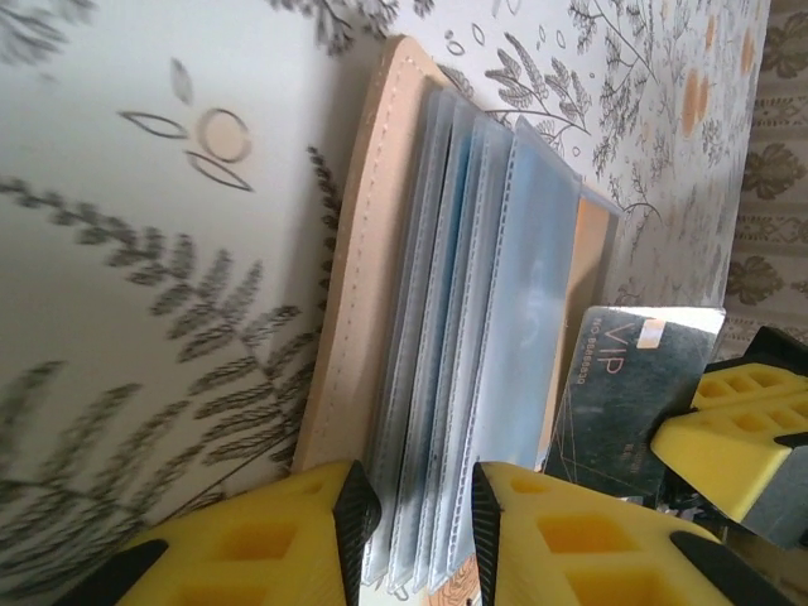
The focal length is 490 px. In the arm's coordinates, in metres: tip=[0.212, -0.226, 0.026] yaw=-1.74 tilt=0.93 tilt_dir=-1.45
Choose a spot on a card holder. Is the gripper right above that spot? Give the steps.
Card holder: pixel (433, 328)
Going straight down, the gripper lands at: (390, 472)
Gap right in the picture ≈ 0.009 m
Gap up in the picture ≈ 0.028 m
Picture right, in the arm's axes = (cos(yaw), sin(yaw)) = (cos(-1.74), sin(-1.74)) = (-0.168, -0.986)
Picture up, in the arm's axes = (-sin(yaw), cos(yaw)) = (0.986, -0.168)
Move = gap right * picture right + gap up * picture up = 0.009 * (-0.168, -0.986) + 0.028 * (0.986, -0.168) = (0.026, -0.014) m
Target = tip + move = (0.212, -0.226) + (0.026, -0.014) = (0.238, -0.240) m
Length of the move = sqrt(0.026^2 + (-0.014)^2) = 0.030 m
Lined up (within 0.02 m)? 0.030 >= 0.02, so no
